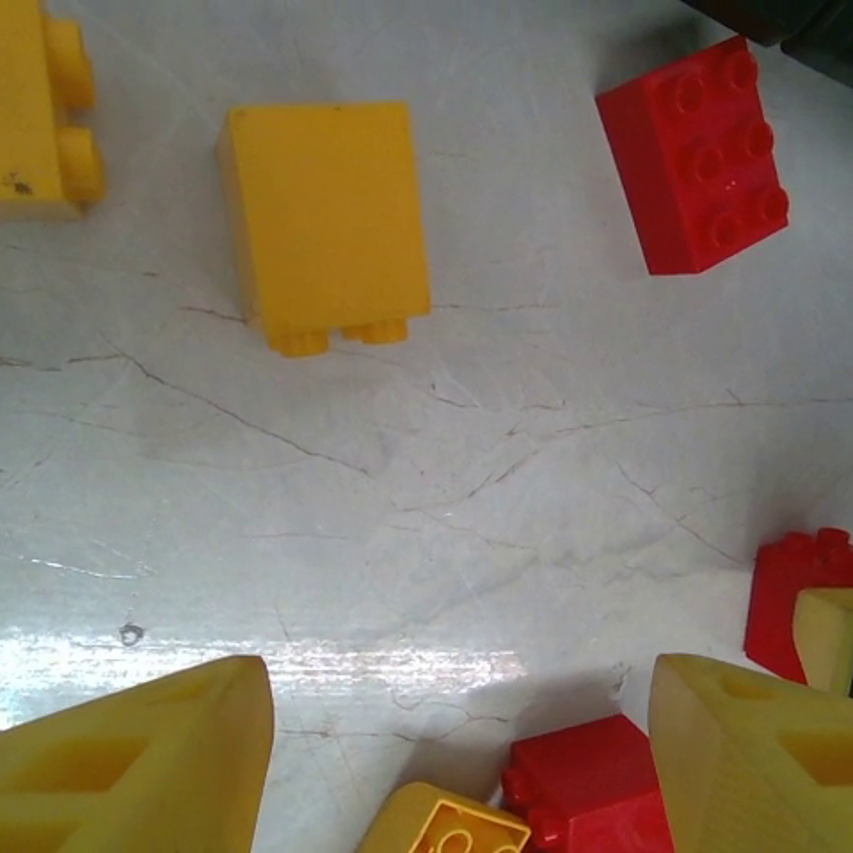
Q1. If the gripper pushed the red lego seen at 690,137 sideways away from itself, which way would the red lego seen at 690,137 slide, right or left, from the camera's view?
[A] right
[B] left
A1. A

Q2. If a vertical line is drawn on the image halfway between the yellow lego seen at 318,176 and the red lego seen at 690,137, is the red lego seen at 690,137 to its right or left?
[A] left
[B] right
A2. B

